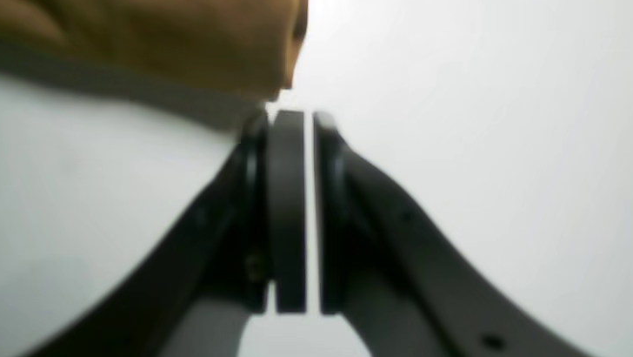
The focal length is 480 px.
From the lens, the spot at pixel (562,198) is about thirty-three centimetres away.
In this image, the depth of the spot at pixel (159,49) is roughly twenty-three centimetres.
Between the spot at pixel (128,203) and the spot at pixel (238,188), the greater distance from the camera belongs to the spot at pixel (128,203).
